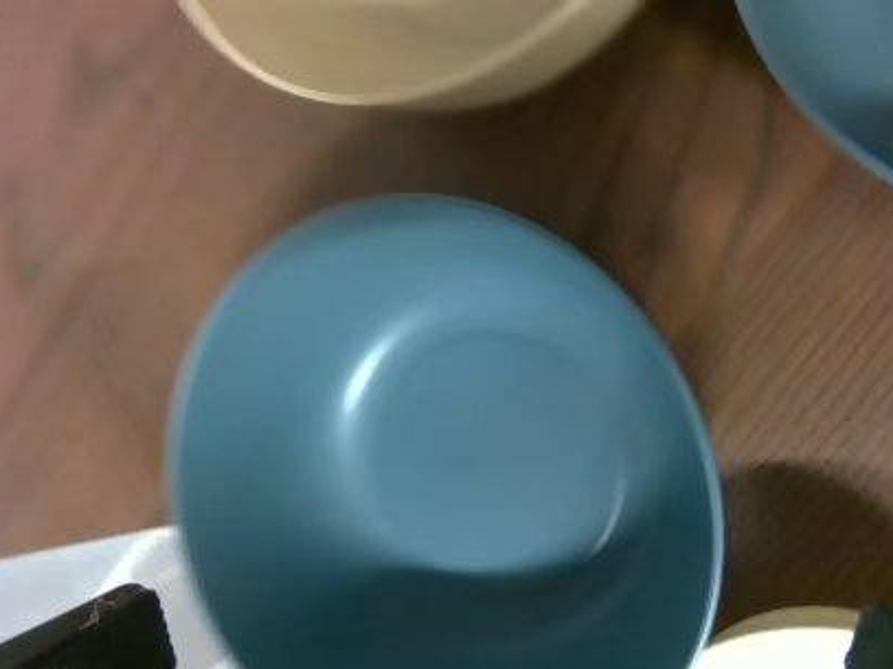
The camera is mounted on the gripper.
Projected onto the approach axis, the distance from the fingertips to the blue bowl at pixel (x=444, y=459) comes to 15 centimeters.
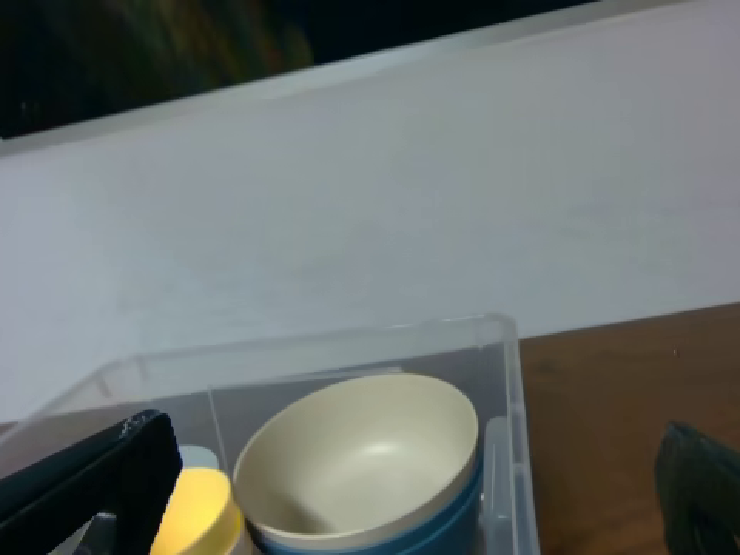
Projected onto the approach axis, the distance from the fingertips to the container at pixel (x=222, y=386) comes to 31 centimeters.
